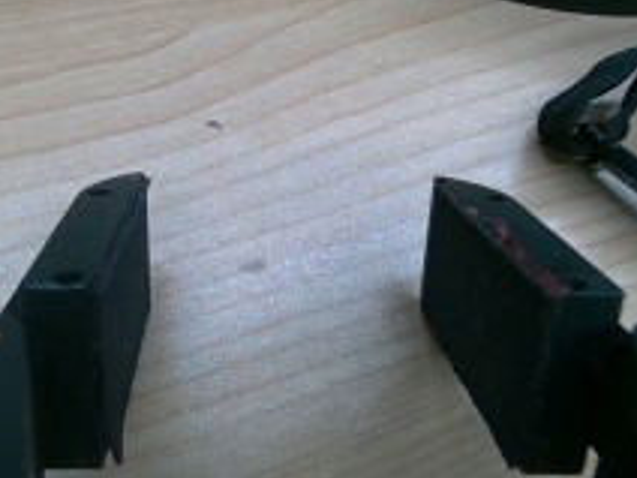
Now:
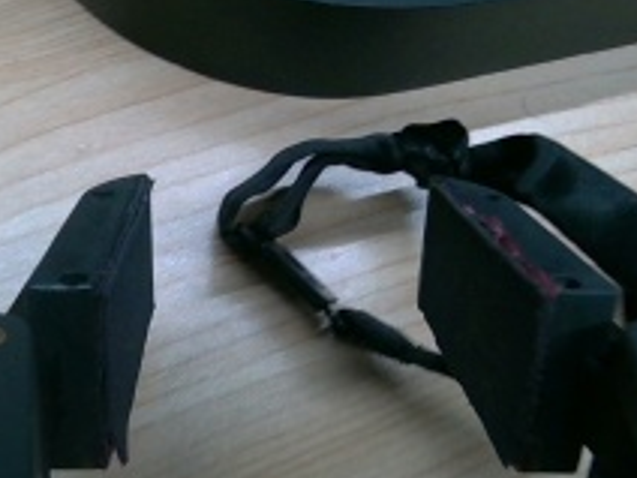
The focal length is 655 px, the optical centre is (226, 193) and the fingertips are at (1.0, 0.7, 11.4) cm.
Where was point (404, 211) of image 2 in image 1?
out of view
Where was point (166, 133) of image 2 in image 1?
[462, 50]
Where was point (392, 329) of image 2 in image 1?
out of view
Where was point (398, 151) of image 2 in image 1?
out of view
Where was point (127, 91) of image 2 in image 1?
[415, 11]
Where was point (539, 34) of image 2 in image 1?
out of view
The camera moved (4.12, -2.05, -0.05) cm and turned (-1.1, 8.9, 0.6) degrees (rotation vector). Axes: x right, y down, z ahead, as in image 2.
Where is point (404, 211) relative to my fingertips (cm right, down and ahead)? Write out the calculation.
Match in image 1: out of view, so can't triangulate
Depth ≈ 14.2 cm
Right of the camera = (x - centre x) · depth / focal length = (404 - 226) · 14.2 / 655 = 3.9 cm
Down from the camera = (y - centre y) · depth / focal length = (211 - 193) · 14.2 / 655 = 0.4 cm
From the fingertips = (right, down, depth) - fingertips = (3.9, 0.4, 14.2) - (1.0, 0.7, 11.4) = (2.9, -0.3, 2.8) cm
Between the fingers? no
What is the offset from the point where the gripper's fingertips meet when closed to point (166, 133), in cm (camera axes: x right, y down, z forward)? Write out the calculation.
Match in image 1: (462, 50)
Lens distortion: small
Corrected for the turn = (462, 50) rotated by (1.1, -8.9, -0.6) degrees = (352, 41)
Shift in x = 352 - 166 = 186 px
Pixels from centre = 352 - 226 = 126 px
Depth = (focal length · move right - pixels from centre · move ahead) / shift = (655 · 4.12 - 126 · (-0.05)) / 186 = (2698.6 - (-6.3)) / 186 = 2704.9 / 186 = 14.5 cm
Right of the camera = (x - centre x) · depth / focal length = (166 - 226) · 14.5 / 655 = -1.3 cm
Down from the camera = (y - centre y) · depth / focal length = (133 - 193) · 14.5 / 655 = -1.3 cm
From the fingertips = (right, down, depth) - fingertips = (-1.3, -1.3, 14.5) - (1.0, 0.7, 11.4) = (-2.3, -2.0, 3.1) cm
Between the fingers? no
